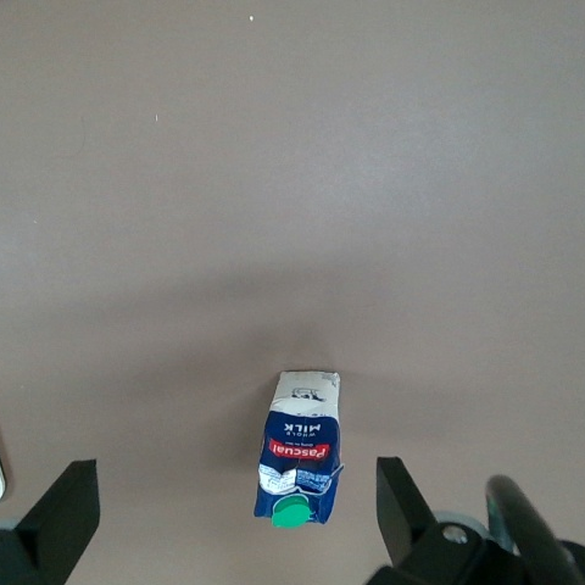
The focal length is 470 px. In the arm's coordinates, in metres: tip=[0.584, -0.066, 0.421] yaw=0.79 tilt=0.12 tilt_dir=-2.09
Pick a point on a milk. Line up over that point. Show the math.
Milk: at (301, 456)
Where the gripper would land: (297, 292)
Offset right in the image ≈ 0.012 m
Offset up in the image ≈ -0.126 m
Image right, in the arm's axes = (cos(yaw), sin(yaw)) = (cos(0.79), sin(0.79)) = (0.704, 0.710)
Image up, in the arm's axes = (-sin(yaw), cos(yaw)) = (-0.710, 0.704)
Move = offset right · image right + offset up · image up = 0.012 · (0.704, 0.710) + (-0.126) · (-0.710, 0.704) = (0.098, -0.080) m
New position = tip + move = (0.584, -0.066) + (0.098, -0.080) = (0.682, -0.146) m
Length of the move = √(0.098² + (-0.080)²) = 0.127 m
Lined up before the move (within 0.02 m)? 0.127 ≥ 0.02, so no
